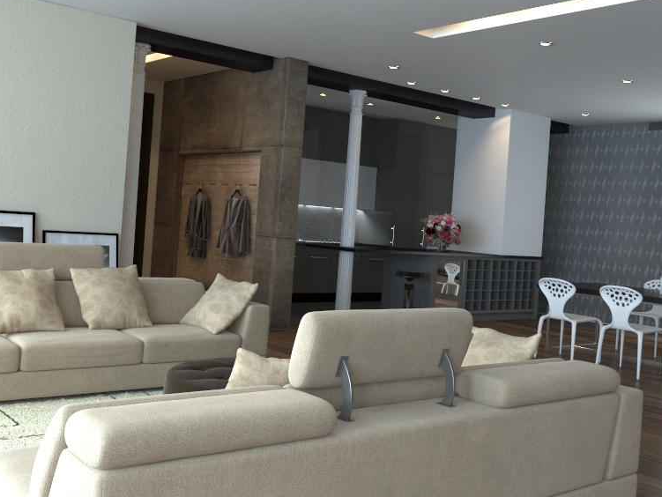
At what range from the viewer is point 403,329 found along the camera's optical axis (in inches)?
110

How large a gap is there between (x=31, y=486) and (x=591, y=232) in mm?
10832

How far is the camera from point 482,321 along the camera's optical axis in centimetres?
1095

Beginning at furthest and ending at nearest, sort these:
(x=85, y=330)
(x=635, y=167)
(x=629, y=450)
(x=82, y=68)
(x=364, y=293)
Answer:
1. (x=364, y=293)
2. (x=635, y=167)
3. (x=82, y=68)
4. (x=85, y=330)
5. (x=629, y=450)

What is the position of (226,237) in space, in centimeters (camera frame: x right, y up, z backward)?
(-122, 13, -920)

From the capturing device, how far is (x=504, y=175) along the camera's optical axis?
11.0 meters

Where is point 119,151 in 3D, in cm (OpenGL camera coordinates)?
(-198, 91, -731)

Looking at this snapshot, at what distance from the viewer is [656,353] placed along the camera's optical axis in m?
8.93

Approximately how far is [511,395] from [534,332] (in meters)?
7.41

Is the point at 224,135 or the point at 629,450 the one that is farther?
the point at 224,135

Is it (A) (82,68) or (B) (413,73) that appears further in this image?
(B) (413,73)

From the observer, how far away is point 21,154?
6.75 m

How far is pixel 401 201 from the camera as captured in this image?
12807 millimetres

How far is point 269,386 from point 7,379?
2708 mm

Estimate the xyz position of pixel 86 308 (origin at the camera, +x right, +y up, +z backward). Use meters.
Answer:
(-1.68, -0.41, -5.40)

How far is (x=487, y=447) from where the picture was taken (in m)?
2.86

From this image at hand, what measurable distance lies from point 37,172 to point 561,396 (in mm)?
5250

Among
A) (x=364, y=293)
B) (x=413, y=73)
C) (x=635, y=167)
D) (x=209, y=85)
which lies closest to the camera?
(x=413, y=73)

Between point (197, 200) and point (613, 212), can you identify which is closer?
point (197, 200)

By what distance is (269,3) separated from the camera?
6.34 meters

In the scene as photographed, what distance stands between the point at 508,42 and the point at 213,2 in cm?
270

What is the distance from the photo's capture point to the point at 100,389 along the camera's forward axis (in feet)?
16.6

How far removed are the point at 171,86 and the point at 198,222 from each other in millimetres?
2051
